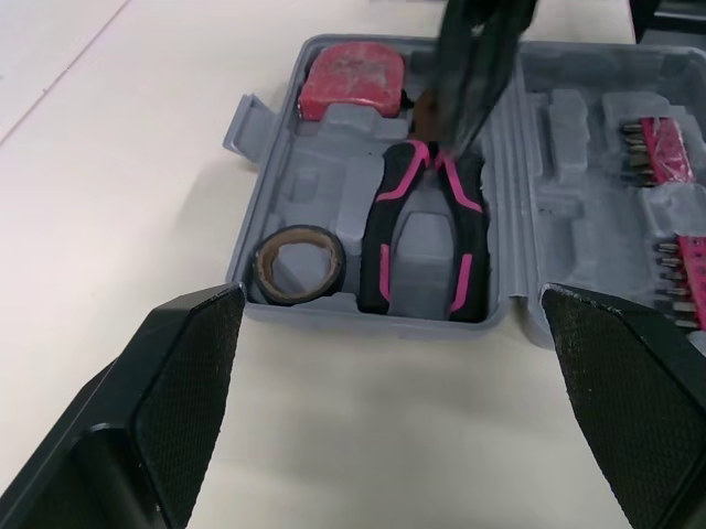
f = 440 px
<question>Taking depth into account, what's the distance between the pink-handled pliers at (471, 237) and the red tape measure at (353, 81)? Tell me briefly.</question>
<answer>12.5 cm or so.</answer>
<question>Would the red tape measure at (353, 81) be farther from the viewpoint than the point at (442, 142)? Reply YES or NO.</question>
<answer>YES</answer>
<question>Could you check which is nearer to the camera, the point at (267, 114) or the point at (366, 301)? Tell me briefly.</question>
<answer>The point at (366, 301), it seems.</answer>
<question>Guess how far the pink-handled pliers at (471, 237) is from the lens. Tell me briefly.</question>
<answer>About 19.6 cm from the camera.</answer>
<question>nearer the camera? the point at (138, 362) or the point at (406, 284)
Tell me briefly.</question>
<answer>The point at (138, 362) sits closer.</answer>
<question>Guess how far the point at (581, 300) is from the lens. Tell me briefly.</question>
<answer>Roughly 8.5 cm from the viewpoint.</answer>
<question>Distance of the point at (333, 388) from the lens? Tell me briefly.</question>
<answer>17.8 cm or so.</answer>
